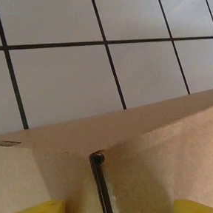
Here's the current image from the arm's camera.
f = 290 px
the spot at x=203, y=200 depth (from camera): 106 millimetres
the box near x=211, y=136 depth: 115 millimetres
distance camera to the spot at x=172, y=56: 342 millimetres
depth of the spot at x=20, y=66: 237 millimetres
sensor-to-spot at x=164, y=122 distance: 104 millimetres
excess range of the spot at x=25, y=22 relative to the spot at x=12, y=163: 120 millimetres
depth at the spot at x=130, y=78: 299 millimetres
